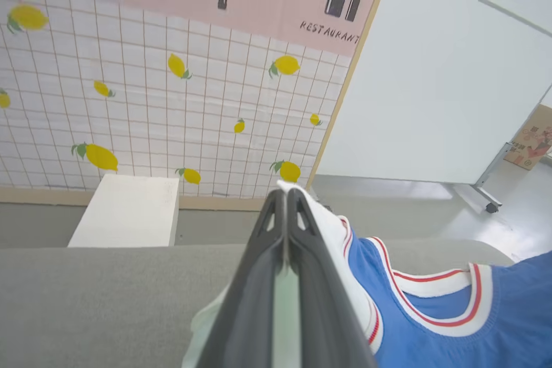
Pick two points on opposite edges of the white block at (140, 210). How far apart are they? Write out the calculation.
Actual span ≈ 23.6 cm
Endpoints: (85, 210), (177, 210)
Apparent span = 177 - 85 = 92 px
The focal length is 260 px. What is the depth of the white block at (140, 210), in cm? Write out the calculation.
Distance = focal length * actual span / apparent span = 260 * 23.6 / 92 = 66.7 cm
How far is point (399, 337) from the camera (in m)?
0.20
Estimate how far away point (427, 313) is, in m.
0.24
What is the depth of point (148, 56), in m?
0.62
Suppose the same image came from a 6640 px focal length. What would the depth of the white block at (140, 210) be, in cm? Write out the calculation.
Distance = focal length * actual span / apparent span = 6640 * 23.6 / 92 = 1703.3 cm
